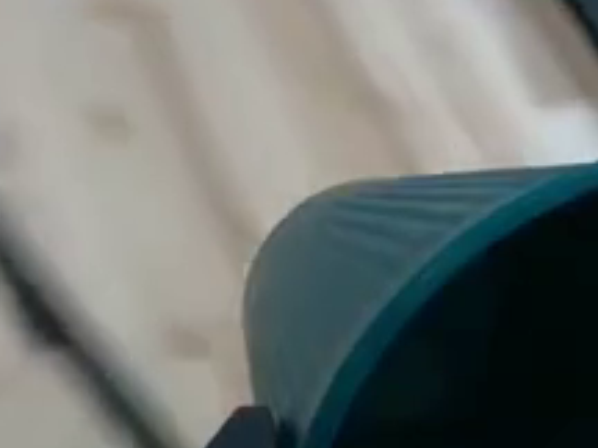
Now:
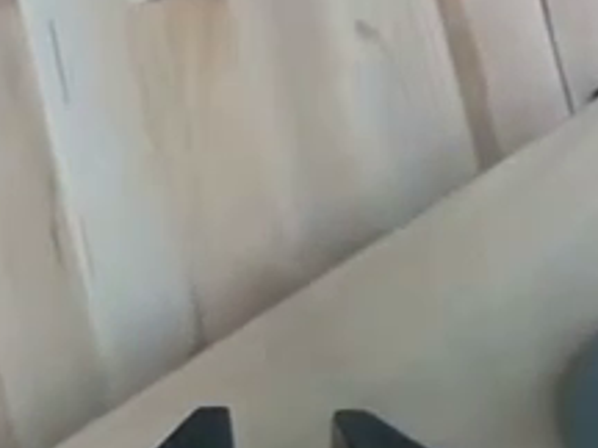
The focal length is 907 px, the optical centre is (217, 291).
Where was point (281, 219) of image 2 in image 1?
out of view
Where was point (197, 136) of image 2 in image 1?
out of view
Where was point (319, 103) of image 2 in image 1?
out of view
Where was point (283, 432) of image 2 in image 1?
out of view
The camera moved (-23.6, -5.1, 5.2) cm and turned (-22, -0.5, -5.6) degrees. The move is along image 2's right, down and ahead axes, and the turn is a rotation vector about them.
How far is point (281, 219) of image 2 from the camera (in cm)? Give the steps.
Match in image 1: out of view, so can't triangulate
Depth ≈ 39.0 cm
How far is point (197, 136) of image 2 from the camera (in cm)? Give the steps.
Match in image 1: out of view, so can't triangulate
Depth ≈ 39.2 cm
